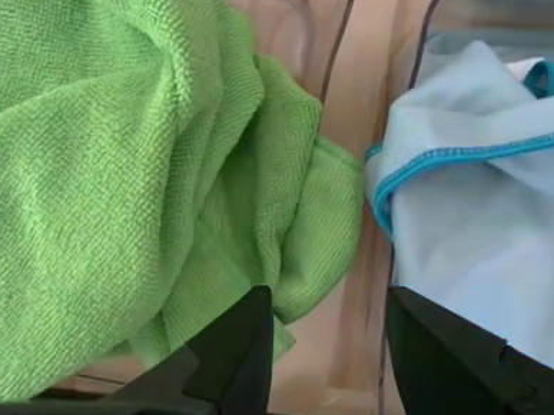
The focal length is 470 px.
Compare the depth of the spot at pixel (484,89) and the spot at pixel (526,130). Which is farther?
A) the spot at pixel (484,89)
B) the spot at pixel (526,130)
A
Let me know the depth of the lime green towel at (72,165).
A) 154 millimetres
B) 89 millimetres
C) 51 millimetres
A
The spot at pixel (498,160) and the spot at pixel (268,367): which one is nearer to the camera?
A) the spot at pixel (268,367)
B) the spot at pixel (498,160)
A
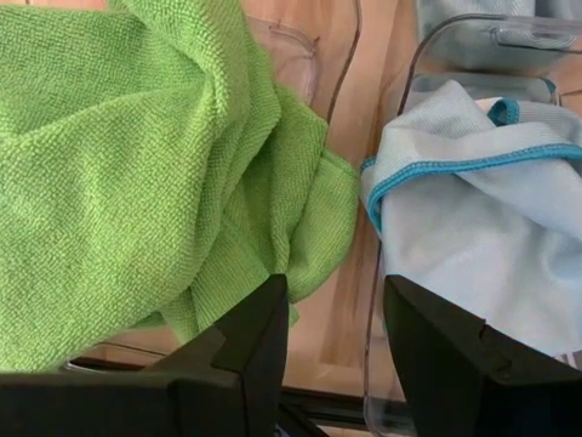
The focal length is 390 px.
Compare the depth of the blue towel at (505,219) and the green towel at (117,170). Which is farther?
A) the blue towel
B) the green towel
A
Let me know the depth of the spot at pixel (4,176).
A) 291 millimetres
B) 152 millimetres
B
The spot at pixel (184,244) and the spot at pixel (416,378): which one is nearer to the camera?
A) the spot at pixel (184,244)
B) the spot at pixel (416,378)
B
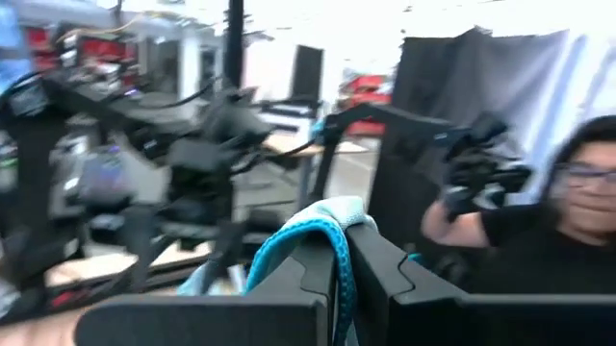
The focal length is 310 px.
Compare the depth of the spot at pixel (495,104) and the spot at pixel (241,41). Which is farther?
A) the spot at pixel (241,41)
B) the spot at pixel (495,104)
B
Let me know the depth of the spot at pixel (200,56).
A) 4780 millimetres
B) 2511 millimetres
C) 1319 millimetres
A
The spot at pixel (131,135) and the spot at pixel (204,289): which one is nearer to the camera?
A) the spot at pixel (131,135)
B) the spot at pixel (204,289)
B
